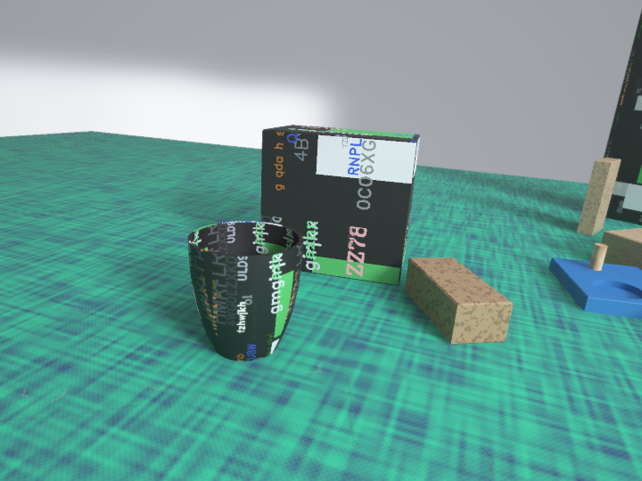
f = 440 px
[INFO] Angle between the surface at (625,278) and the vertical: 89 deg
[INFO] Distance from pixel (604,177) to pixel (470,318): 0.260 m
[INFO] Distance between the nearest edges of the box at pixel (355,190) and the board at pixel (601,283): 0.097 m
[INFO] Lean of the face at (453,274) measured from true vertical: 90 deg
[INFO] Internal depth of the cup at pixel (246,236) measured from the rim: 0.043 m
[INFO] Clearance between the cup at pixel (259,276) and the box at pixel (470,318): 0.070 m
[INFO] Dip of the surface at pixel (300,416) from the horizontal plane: 0 deg
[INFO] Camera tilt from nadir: 72 deg
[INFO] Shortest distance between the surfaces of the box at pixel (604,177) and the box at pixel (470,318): 0.208 m
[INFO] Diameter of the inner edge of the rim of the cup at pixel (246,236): 0.042 m
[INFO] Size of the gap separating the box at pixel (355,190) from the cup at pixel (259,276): 0.064 m
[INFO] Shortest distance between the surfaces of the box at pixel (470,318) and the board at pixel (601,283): 0.065 m
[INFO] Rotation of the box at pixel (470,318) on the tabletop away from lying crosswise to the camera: 79 deg
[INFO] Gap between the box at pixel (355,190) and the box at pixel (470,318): 0.007 m
